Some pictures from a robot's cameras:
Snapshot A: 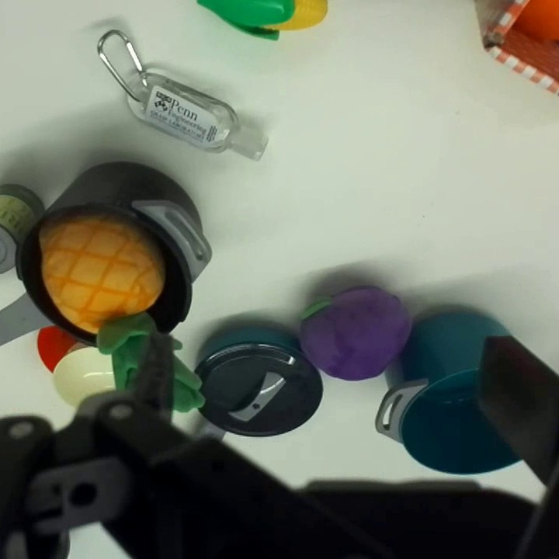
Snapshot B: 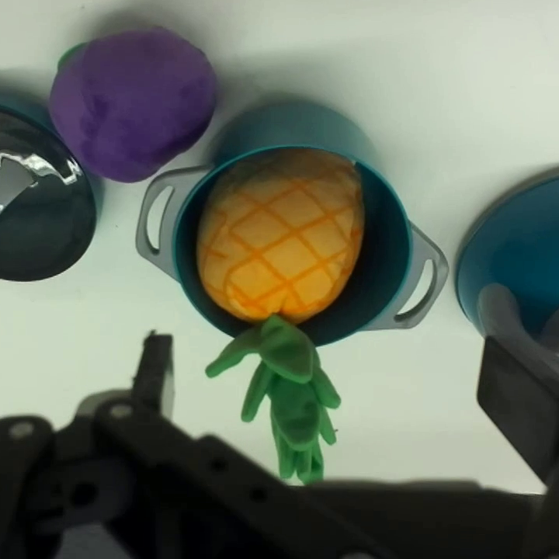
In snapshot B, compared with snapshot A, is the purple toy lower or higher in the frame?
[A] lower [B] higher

B

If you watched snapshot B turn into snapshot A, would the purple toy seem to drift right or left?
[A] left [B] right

B

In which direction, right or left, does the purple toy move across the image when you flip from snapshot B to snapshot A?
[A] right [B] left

A

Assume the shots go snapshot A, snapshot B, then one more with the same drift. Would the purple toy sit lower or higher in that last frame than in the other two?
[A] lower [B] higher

B

